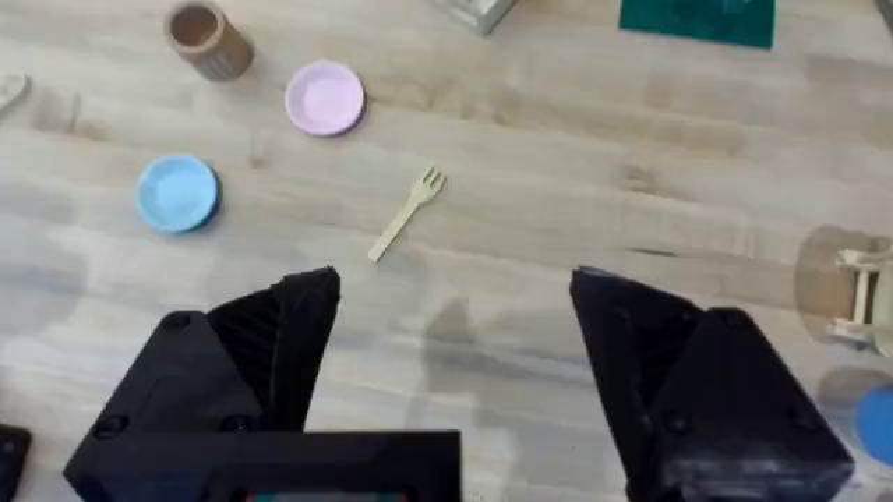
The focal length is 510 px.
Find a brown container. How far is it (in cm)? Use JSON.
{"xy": [209, 39], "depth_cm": 47.7}
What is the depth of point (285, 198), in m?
0.511
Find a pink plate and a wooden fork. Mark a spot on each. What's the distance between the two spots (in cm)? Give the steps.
Pink plate: pixel (324, 98), depth ≈ 52.1 cm
Wooden fork: pixel (406, 215), depth ≈ 50.1 cm
Gap across the image ≈ 14.8 cm
Depth gap = 52.1 - 50.1 = 2.0 cm
Straight-line distance = sqrt(gap across the image^2 + depth gap^2) = sqrt(14.8^2 + 2.0^2) = 14.9 cm
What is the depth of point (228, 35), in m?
0.489
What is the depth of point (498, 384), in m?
0.481
